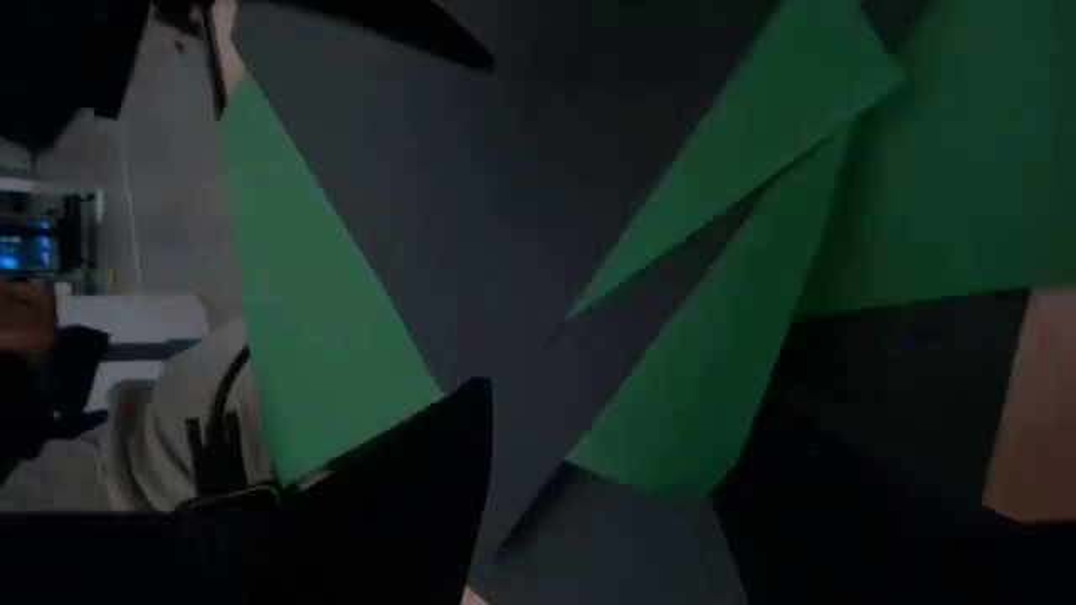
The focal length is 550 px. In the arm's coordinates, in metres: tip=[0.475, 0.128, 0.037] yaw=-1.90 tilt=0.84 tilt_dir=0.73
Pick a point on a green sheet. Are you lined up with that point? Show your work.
Green sheet: pixel (345, 384)
Going straight down, the gripper lands at: (672, 383)
Gap right in the picture ~ -0.151 m
Gap up in the picture ~ -0.013 m
Picture right, in the arm's axes = (cos(yaw), sin(yaw)) = (cos(-1.90), sin(-1.90)) = (-0.323, -0.946)
Picture up, in the arm's axes = (-sin(yaw), cos(yaw)) = (0.946, -0.323)
Move = gap right * picture right + gap up * picture up = -0.151 * (-0.323, -0.946) + (-0.013) * (0.946, -0.323) = (0.036, 0.147) m
Target = tip + move = (0.475, 0.128) + (0.036, 0.147) = (0.511, 0.275) m
Length of the move = sqrt(0.036**2 + 0.147**2) = 0.151 m
Lined up (within 0.02 m)? 0.151 >= 0.02, so no
